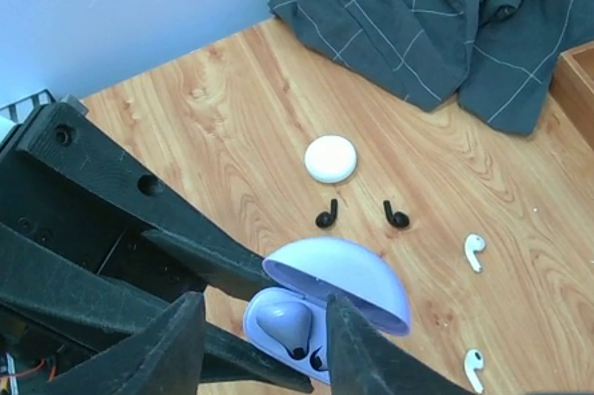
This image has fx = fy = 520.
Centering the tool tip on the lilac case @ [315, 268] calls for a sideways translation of 1.5 centimetres right.
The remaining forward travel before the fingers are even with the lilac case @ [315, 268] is 0.8 centimetres.
